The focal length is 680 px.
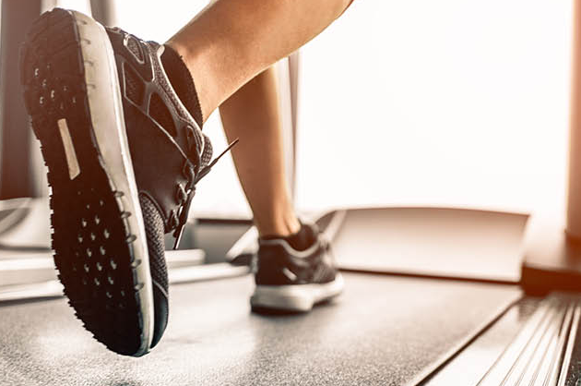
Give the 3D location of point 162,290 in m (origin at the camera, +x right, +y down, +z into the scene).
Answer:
(-0.12, 0.09, 0.66)

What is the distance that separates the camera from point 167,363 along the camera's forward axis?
2.52 ft

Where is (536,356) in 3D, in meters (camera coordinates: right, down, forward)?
(0.32, 0.21, 0.87)

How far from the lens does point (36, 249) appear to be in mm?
2045

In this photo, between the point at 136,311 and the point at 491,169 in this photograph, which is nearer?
the point at 136,311

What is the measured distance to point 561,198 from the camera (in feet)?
7.11

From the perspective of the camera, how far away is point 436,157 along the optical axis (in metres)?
2.59

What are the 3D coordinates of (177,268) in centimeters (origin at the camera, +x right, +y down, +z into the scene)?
(-31, 21, 187)

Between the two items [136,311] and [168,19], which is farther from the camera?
[168,19]

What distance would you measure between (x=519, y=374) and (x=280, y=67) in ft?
3.29

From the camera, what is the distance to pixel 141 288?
0.61 m

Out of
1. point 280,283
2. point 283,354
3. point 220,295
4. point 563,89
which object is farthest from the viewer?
point 563,89

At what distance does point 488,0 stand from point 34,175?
1750mm

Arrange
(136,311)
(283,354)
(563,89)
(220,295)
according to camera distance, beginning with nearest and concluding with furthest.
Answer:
1. (136,311)
2. (283,354)
3. (220,295)
4. (563,89)

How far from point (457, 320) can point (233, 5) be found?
704mm

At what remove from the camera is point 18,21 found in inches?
103

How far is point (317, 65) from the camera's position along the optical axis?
2767mm

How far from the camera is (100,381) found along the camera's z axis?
68cm

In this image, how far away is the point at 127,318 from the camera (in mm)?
624

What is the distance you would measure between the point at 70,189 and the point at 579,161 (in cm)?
153

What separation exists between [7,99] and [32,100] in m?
2.13

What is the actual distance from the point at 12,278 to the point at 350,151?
1.48 meters

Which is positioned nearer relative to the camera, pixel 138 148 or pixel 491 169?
pixel 138 148
